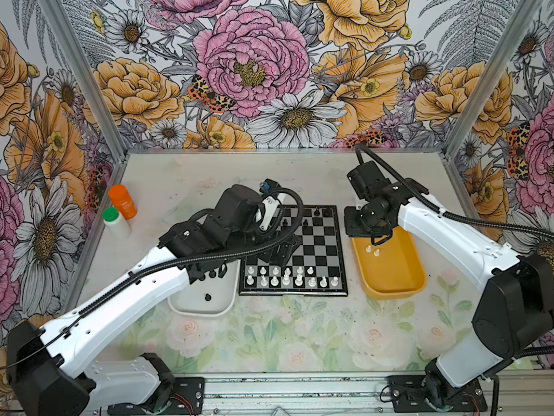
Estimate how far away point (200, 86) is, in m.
1.09
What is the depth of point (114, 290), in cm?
45.5
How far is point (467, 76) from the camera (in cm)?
106.7
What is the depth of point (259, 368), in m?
0.79
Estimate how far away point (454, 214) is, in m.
0.54
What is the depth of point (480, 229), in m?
1.09
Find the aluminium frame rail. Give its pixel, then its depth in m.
(227, 396), 0.765 m
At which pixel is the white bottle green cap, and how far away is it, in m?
(119, 228), 0.971 m
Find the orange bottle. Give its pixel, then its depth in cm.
(122, 199), 100.3 cm
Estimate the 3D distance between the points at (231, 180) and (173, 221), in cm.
23.5
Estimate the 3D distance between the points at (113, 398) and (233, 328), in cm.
33.5
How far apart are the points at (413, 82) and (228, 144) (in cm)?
65.5
